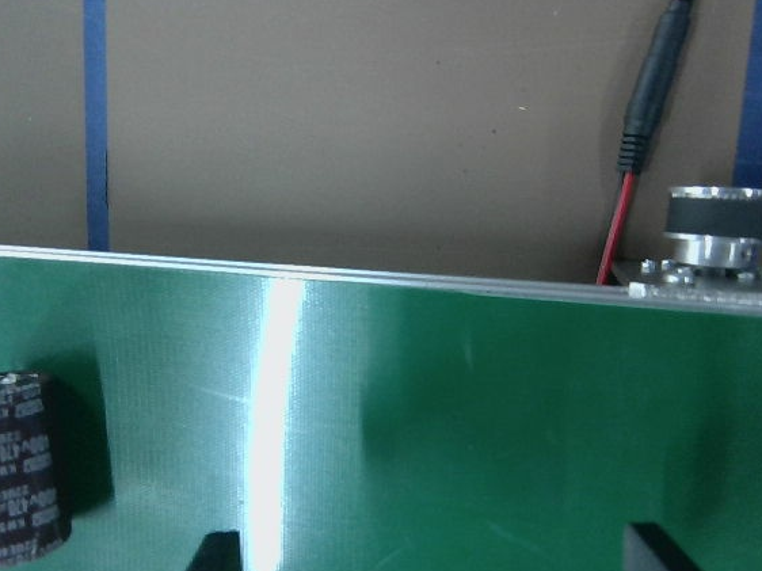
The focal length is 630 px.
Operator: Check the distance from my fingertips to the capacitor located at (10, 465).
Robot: Roughly 12cm.
